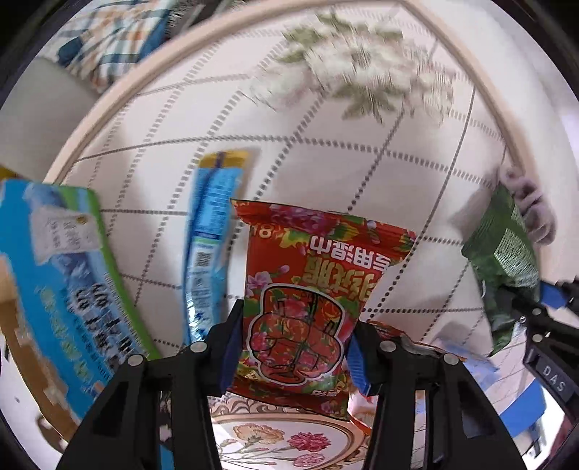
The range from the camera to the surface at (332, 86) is eleven centimetres.
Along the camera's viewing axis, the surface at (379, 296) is thirteen centimetres out.
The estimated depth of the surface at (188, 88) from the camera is twelve centimetres.
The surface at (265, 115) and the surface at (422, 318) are seventeen centimetres apart.
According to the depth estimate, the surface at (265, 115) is twelve centimetres from the camera.
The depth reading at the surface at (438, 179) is twelve centimetres.
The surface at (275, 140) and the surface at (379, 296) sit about eleven centimetres from each other.
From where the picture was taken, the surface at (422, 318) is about thirteen centimetres away.
